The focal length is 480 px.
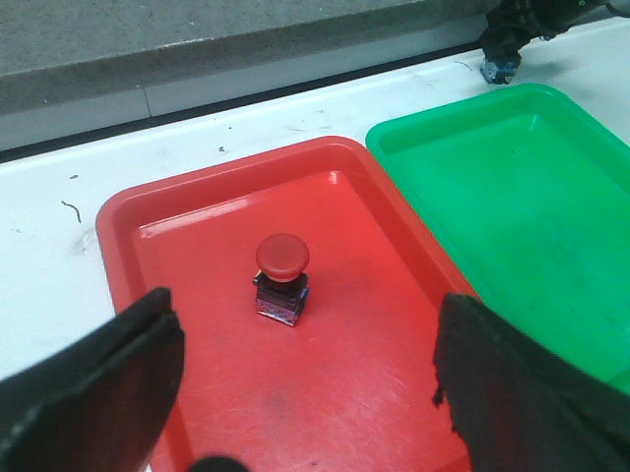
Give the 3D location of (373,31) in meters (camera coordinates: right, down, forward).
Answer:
(0.067, -0.212, 0.564)

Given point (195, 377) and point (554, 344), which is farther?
point (554, 344)

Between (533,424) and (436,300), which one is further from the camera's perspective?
(436,300)

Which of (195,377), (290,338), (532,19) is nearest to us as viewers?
(195,377)

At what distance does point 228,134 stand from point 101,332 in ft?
1.54

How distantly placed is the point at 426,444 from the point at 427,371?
0.05 meters

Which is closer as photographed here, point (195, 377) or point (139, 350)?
point (139, 350)

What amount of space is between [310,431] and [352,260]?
0.490 ft

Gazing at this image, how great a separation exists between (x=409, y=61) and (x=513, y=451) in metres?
0.62

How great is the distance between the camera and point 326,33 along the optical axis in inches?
21.16

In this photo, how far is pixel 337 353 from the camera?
375mm

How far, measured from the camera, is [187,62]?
49.1 centimetres

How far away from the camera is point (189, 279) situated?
16.14 inches

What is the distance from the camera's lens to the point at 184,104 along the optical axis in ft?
1.77

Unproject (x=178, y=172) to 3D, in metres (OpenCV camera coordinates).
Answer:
(-0.140, -0.043, 0.493)

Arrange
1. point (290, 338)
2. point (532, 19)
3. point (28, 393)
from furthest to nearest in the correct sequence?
point (532, 19) → point (290, 338) → point (28, 393)

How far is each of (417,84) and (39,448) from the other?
61.1cm

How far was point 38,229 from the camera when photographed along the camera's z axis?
43.8 cm

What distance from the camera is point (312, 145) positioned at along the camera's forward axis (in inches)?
19.11

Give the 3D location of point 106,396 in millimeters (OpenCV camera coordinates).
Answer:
(-33, 29, 76)

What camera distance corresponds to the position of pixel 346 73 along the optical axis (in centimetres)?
61.1

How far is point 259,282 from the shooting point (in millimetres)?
361

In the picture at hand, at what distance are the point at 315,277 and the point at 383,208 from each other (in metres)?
0.09
